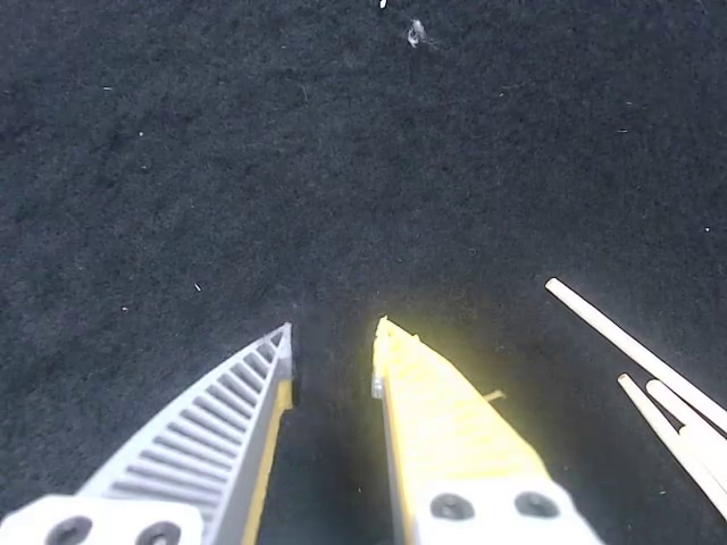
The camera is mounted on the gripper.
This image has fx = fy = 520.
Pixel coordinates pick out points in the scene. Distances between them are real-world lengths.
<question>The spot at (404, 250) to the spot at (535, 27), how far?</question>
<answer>about 10.5 centimeters</answer>
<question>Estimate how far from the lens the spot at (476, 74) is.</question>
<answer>about 19.3 centimeters</answer>
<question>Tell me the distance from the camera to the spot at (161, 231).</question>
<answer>about 16.5 centimeters</answer>
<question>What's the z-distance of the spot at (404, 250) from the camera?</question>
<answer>about 17.6 centimeters</answer>
